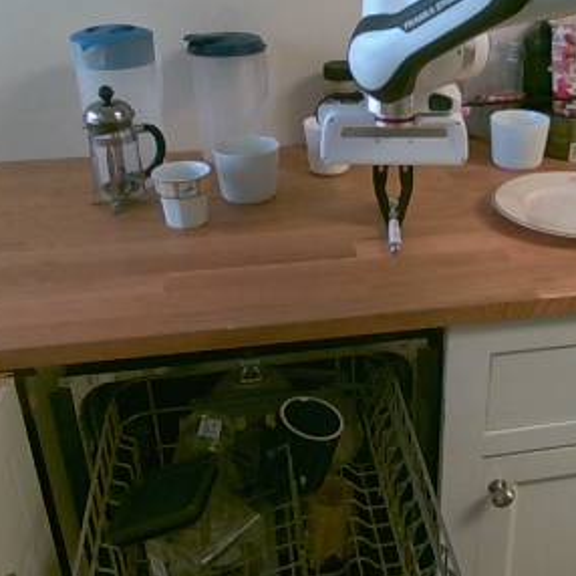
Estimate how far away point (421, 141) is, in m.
1.079
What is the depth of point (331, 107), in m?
1.077
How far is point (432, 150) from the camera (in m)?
1.084
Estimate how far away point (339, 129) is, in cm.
107.6
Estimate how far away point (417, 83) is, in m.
0.903
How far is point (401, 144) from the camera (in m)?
1.082
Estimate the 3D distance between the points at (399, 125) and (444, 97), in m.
0.068
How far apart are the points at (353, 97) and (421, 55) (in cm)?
23.3
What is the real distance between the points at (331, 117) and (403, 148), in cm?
10.5
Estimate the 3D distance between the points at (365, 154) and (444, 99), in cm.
13.1
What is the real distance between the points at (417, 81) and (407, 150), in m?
0.195
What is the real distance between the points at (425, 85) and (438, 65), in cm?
2.6
